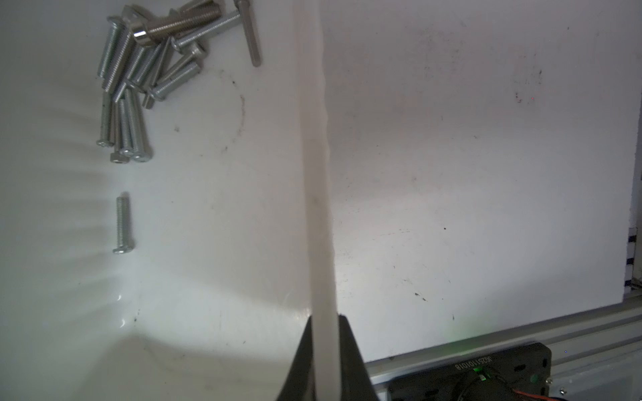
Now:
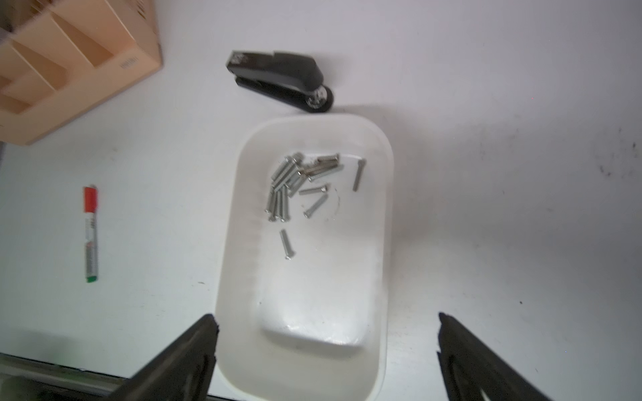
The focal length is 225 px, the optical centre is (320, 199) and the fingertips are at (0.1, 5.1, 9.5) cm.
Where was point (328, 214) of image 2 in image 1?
[227, 136]
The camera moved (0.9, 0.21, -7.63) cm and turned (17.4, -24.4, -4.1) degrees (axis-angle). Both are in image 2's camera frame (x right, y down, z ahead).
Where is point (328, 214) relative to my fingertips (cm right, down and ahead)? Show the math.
Match in image 1: (227, 136)
Lens distortion: small
Without the rotation = (227, 136) rotated by (-17.4, 24.4, 4.1) degrees = (331, 206)
Shift in y = 206 - 214 = -8 px, too small to triangulate
Depth by eye ≈ 26.7 cm
Right of the camera ≈ 0.9 cm
Down from the camera ≈ 1.6 cm
Offset = (right, down, depth) - fingertips = (0.9, 1.6, 26.7) - (0.1, 5.1, 9.5) = (0.8, -3.5, 17.2) cm
Would the fingertips close on that exact spot? no
